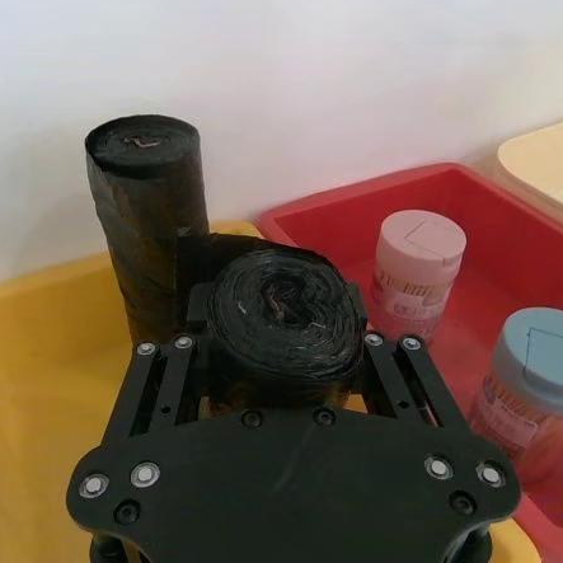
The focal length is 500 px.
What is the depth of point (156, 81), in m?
0.252
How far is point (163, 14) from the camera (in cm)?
23.8
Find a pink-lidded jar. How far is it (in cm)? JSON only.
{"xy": [421, 244], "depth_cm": 29.8}
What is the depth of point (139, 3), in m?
0.230
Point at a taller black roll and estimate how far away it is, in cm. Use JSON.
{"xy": [144, 168], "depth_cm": 19.2}
